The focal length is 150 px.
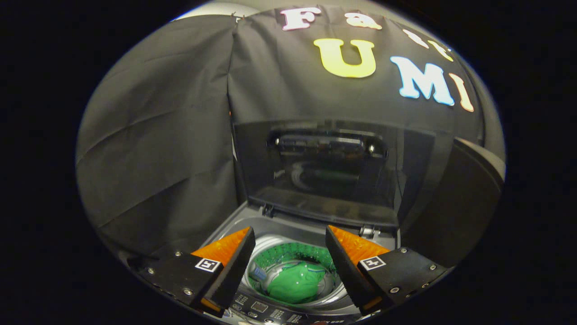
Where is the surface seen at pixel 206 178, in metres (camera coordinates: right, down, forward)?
(-0.411, 0.056, 0.618)

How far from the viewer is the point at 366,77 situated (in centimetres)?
52.8

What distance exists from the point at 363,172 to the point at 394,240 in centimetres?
19.3

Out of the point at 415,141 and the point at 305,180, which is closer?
the point at 415,141

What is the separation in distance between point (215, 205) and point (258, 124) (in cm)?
61.0

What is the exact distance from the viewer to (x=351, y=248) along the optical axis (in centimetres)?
9.7

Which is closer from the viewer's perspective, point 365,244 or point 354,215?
point 365,244

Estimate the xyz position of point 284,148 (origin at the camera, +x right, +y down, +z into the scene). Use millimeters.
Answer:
(-14, -40, 253)

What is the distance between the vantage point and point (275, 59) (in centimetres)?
55.5

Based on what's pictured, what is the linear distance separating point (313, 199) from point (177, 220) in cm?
65.8

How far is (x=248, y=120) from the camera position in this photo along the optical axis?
2.217ft

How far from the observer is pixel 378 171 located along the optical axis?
0.714 feet

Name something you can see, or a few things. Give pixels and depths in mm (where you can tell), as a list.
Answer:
- green clothes (295, 282)
- lid (322, 169): 250 mm
- washing machine (234, 225): 291 mm

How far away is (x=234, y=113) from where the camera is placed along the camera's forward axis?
2.143ft

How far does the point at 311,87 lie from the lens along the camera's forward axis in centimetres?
61.4

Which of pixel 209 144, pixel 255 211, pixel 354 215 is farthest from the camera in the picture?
pixel 209 144

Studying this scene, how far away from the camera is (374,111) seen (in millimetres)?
588

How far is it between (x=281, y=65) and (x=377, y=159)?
71.4cm
